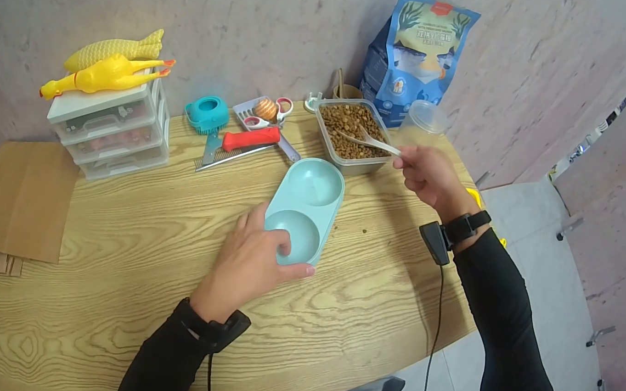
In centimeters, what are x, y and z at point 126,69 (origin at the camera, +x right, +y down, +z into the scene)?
(-28.9, -19.8, 33.8)

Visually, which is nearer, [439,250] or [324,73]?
[439,250]

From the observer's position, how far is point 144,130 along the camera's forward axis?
0.417 meters

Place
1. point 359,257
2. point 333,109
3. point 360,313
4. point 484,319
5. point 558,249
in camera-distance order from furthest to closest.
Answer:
point 558,249
point 333,109
point 359,257
point 360,313
point 484,319

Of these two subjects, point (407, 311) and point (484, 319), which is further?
point (407, 311)

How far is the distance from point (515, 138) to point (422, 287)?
1173 mm

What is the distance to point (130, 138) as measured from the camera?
16.55 inches

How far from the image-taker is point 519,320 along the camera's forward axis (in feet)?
0.933

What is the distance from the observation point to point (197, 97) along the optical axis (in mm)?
553

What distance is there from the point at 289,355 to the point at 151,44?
0.556 m

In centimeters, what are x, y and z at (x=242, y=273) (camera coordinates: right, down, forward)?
(-8.5, 9.5, 32.8)

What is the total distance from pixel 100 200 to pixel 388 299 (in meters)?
0.561

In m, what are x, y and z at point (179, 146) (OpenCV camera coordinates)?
(-0.274, -0.102, 0.531)

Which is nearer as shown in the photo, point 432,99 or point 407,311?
point 407,311

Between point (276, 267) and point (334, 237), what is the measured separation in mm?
148

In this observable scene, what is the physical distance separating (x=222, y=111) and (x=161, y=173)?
0.177m

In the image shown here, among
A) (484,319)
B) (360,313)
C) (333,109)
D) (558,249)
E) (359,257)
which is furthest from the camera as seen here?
(558,249)

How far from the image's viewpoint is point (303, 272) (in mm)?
395

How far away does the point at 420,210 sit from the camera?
1.772 ft

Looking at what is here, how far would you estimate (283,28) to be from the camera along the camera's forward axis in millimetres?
473

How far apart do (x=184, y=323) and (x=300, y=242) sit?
223 millimetres

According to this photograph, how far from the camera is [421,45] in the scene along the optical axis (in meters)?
0.476

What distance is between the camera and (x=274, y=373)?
1.171 ft
